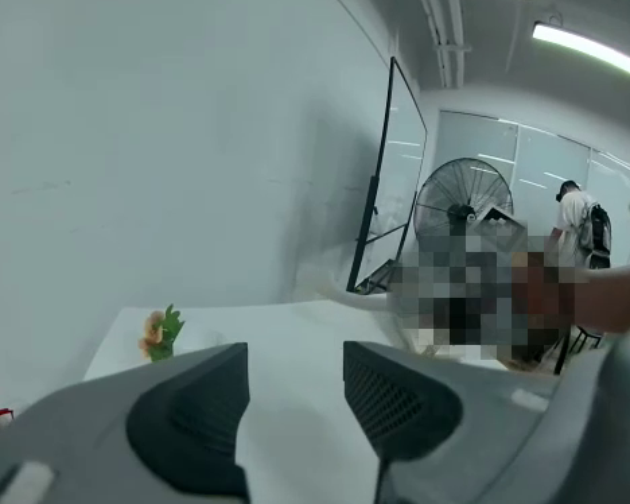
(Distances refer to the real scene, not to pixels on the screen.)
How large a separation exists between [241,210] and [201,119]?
336 millimetres

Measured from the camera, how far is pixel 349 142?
44.81 inches

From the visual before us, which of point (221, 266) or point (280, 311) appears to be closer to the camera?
point (280, 311)

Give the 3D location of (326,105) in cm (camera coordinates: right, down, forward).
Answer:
(7.1, -71.9, 87.2)

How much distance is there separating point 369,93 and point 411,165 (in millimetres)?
575

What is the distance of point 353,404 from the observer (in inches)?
3.32

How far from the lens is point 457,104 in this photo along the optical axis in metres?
2.032

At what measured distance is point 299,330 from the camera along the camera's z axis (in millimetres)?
464

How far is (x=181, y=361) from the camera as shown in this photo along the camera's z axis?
5.9 centimetres

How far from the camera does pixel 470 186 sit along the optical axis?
3.779ft

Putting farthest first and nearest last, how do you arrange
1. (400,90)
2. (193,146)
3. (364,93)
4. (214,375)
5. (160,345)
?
(364,93) > (400,90) > (193,146) > (160,345) > (214,375)

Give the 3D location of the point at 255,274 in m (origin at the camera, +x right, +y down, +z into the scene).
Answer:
(-0.261, 0.099, 0.862)

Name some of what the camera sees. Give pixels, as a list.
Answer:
- strip light [587, 49]

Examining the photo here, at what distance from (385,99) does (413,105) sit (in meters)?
0.451

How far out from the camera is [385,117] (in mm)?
772

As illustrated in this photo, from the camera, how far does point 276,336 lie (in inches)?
17.06

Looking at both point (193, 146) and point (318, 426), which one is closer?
point (318, 426)

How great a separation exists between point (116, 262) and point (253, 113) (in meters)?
0.634
